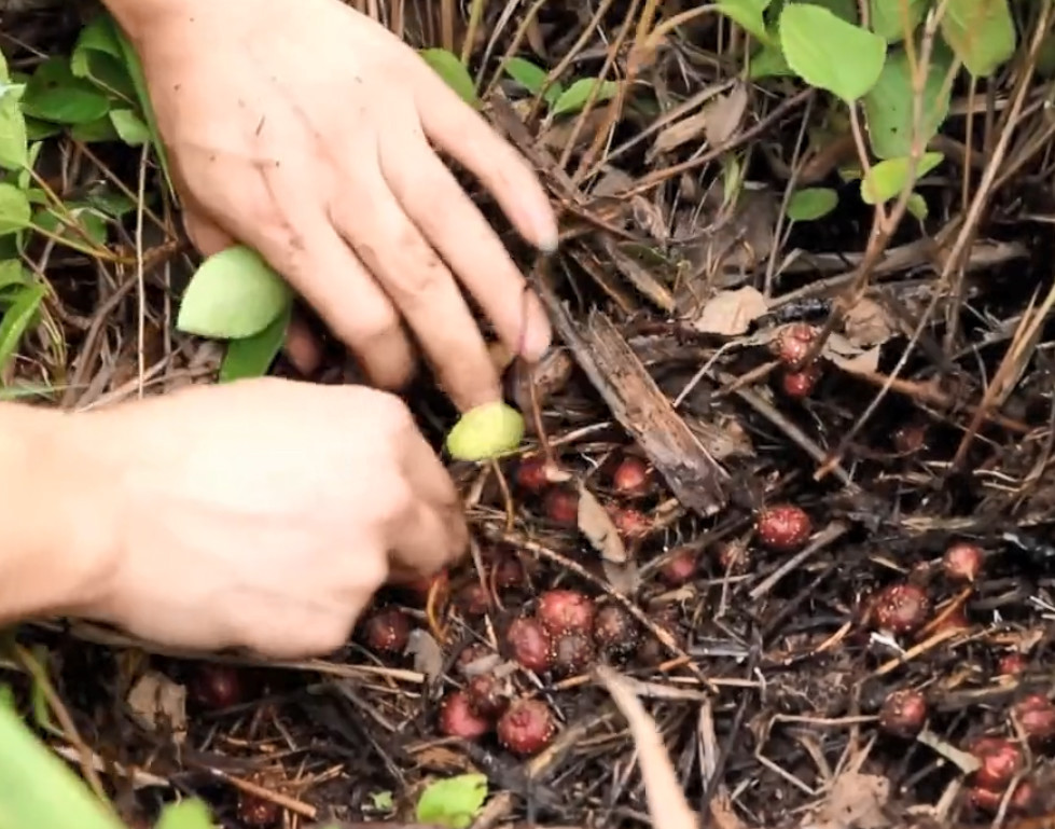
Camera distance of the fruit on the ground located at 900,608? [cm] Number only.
63.6
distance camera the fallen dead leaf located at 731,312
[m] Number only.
0.682
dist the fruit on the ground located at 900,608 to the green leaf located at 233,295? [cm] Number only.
23.4
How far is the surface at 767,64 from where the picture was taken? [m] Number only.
0.677
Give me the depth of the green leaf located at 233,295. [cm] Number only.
66.1
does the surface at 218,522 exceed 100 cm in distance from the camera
Nope.
